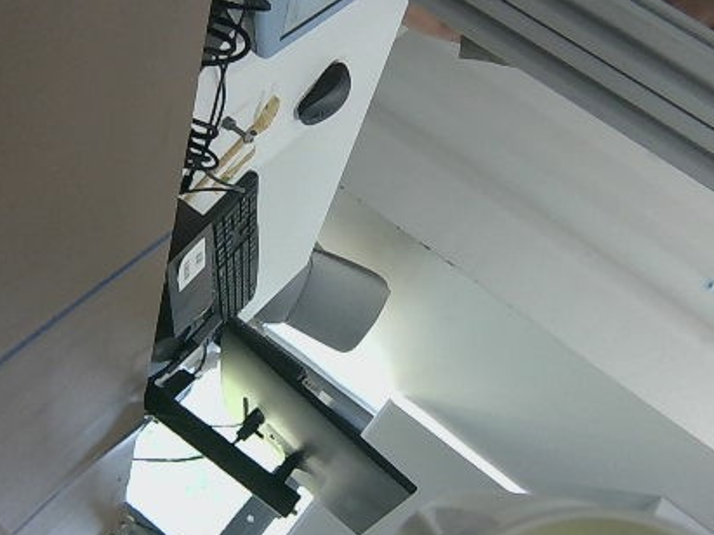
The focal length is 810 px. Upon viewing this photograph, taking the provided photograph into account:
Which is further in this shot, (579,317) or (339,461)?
(579,317)

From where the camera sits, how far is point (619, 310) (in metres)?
2.433

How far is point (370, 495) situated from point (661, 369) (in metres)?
1.517

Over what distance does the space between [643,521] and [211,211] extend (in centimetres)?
89.7

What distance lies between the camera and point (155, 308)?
0.873m

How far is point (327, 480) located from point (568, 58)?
2.947 feet

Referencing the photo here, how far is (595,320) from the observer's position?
2.396 meters

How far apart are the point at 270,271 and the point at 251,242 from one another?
307mm

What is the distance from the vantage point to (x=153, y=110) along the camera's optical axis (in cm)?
60.5

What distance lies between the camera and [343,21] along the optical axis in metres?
1.107

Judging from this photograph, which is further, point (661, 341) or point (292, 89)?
point (661, 341)

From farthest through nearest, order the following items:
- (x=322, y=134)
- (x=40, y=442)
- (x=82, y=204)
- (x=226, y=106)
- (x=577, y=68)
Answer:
(x=322, y=134) → (x=226, y=106) → (x=40, y=442) → (x=82, y=204) → (x=577, y=68)

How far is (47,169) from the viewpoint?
0.535 metres

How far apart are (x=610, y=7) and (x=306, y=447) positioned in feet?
2.802

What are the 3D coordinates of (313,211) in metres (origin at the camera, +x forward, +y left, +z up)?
(1.592, 0.086, 0.112)

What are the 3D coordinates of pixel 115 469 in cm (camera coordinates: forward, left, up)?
(114.3, 34.4, -28.8)

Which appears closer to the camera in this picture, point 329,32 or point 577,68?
point 577,68

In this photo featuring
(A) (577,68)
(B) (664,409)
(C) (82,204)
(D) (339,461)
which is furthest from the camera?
(B) (664,409)

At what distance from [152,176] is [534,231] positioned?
6.484ft

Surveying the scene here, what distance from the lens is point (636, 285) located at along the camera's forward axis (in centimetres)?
248.9

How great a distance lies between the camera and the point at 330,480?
1.187m

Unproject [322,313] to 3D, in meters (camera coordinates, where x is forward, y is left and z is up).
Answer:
(2.498, 0.108, -0.142)

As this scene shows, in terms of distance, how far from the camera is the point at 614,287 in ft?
8.096
